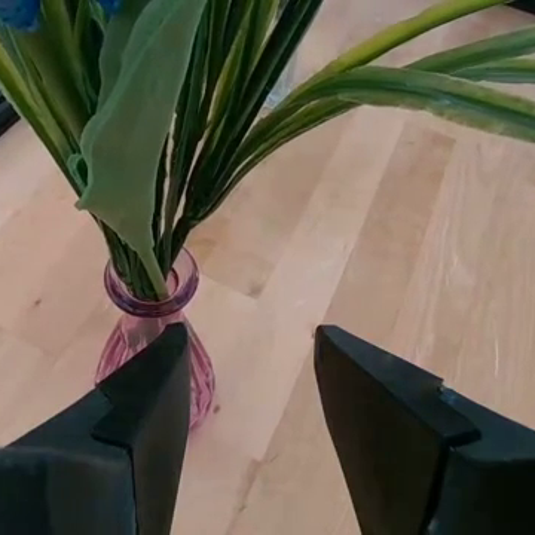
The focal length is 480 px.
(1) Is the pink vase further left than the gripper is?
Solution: Yes
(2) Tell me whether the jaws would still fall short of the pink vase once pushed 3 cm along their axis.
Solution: Yes
